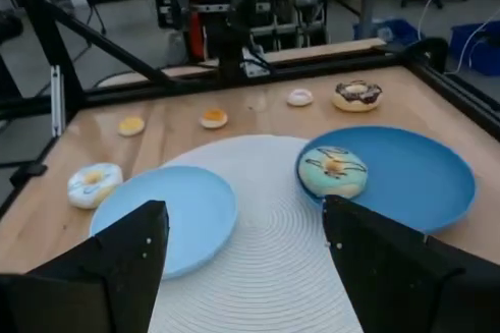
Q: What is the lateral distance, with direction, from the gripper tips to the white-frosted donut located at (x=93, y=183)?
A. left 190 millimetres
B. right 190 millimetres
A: A
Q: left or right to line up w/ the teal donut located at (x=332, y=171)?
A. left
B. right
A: B
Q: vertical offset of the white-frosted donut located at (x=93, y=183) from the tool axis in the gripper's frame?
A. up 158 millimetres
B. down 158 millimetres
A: B
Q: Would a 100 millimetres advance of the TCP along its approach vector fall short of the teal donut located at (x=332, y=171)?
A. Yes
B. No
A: A
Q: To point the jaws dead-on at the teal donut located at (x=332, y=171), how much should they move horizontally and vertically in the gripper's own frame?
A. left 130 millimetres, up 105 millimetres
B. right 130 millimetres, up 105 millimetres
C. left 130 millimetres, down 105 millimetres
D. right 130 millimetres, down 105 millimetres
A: D
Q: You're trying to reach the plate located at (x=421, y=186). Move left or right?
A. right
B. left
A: A
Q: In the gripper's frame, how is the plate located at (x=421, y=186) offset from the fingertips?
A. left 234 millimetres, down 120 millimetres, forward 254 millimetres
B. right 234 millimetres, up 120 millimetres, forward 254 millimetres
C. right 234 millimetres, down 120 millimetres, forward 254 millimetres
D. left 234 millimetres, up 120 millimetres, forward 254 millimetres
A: C
